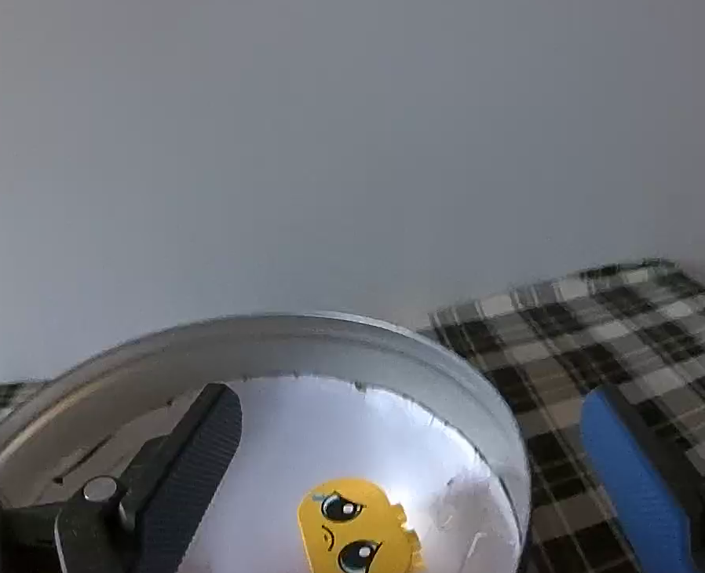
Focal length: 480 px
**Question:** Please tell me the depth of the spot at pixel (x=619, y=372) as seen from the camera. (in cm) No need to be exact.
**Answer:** 27 centimetres.

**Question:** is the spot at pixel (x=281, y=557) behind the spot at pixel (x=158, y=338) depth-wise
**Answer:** No.

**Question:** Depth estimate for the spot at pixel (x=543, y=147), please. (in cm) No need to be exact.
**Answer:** 34 centimetres.

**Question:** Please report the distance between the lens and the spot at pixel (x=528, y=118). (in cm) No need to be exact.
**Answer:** 33 centimetres.

